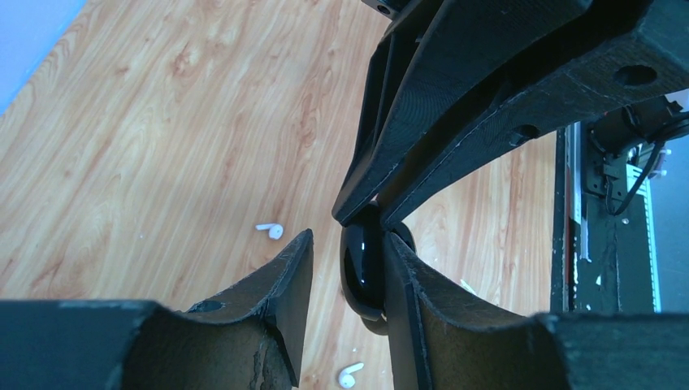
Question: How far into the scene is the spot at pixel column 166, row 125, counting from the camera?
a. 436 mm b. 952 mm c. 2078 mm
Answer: a

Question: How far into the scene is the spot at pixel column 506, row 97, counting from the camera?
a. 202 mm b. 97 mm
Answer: b

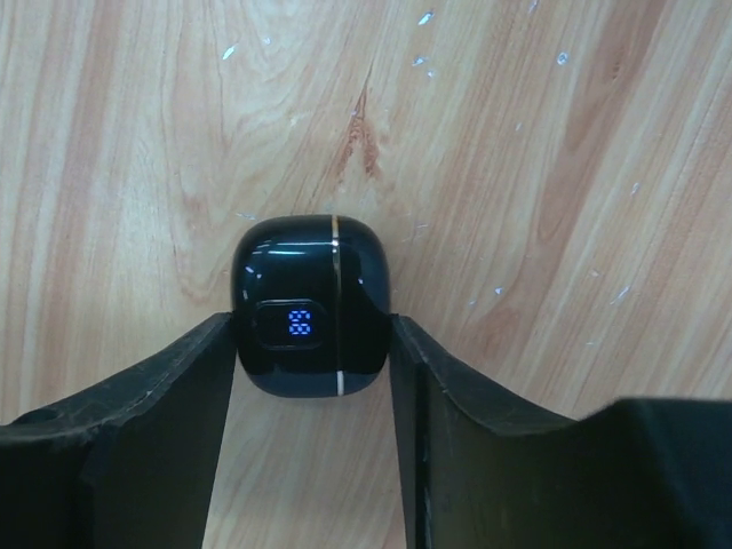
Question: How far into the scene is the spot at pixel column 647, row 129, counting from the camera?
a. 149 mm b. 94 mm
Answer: a

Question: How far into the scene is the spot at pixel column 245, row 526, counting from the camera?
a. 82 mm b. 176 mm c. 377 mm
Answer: b

